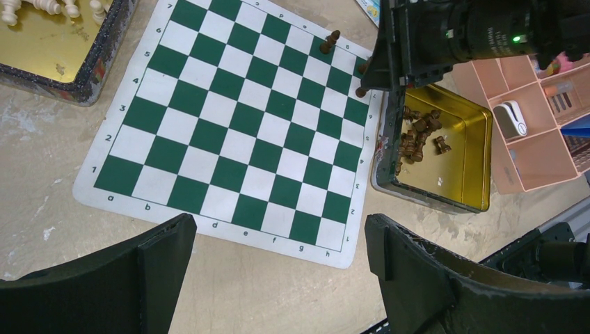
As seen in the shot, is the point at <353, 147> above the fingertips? yep
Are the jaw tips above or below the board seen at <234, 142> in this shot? below
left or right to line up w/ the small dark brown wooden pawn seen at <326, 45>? right
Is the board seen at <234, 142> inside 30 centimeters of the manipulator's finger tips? yep
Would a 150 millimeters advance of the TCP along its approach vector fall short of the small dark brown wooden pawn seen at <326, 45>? yep
